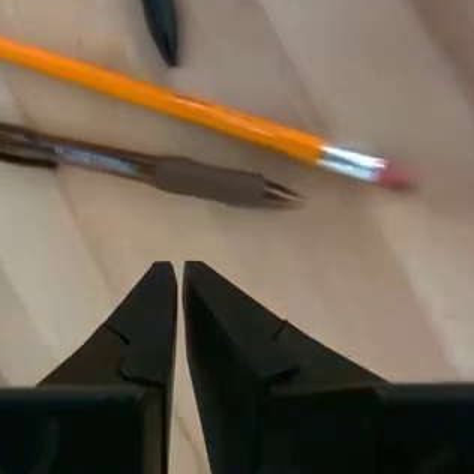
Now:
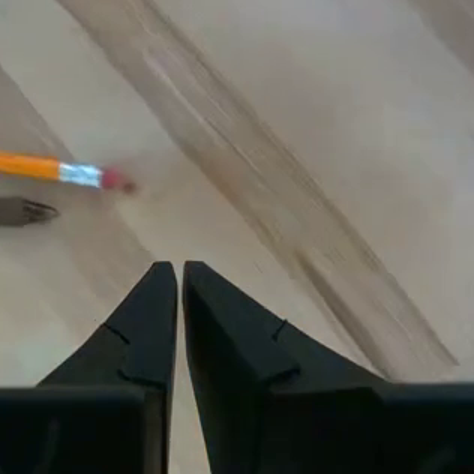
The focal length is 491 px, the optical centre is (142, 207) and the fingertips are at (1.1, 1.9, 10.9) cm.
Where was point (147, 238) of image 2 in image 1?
[407, 252]
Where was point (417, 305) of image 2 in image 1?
out of view
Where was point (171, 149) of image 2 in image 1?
out of view
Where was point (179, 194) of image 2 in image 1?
[471, 207]
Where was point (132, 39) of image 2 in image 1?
[470, 0]
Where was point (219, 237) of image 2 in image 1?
out of view
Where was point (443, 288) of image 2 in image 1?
out of view
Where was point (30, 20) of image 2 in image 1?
out of view
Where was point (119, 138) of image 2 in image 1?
[408, 126]
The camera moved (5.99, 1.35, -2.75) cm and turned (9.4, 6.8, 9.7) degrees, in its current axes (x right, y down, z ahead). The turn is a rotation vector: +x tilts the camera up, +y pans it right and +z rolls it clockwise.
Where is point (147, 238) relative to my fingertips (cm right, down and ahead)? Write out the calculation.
In image 1: (407, 252)
Lens distortion: small
With the camera's turn undone = (407, 252) rotated by (-9.4, -6.8, -9.7) degrees = (351, 290)
Parallax in x = 351 − 147 = 204 px
Pixels from centre = 351 − 142 = 209 px
Depth = (focal length × move right − pixels from centre × move ahead) / parallax = (491 × 5.99 − 209 × (-2.75)) / 204 = (2941.09 − (-574.75)) / 204 = 3515.84 / 204 = 17.2 cm
Right of the camera = (x − centre x) × depth / focal length = (147 − 142) × 17.2 / 491 = 0.2 cm
Down from the camera = (y − centre y) × depth / focal length = (238 − 207) × 17.2 / 491 = 1.1 cm
Offset = (right, down, depth) − fingertips = (0.2, 1.1, 17.2) − (1.1, 1.9, 10.9) = (-0.9, -0.8, 6.3) cm
Between the fingers? no
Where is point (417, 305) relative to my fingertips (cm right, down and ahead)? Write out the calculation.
In image 1: out of view, so can't triangulate
Depth ≈ 15.2 cm
Right of the camera = (x − centre x) × depth / focal length = (417 − 142) × 15.2 / 491 = 8.5 cm
Down from the camera = (y − centre y) × depth / focal length = (305 − 207) × 15.2 / 491 = 3.0 cm
Offset = (right, down, depth) − fingertips = (8.5, 3.0, 15.2) − (1.1, 1.9, 10.9) = (7.4, 1.1, 4.3) cm
Between the fingers? no
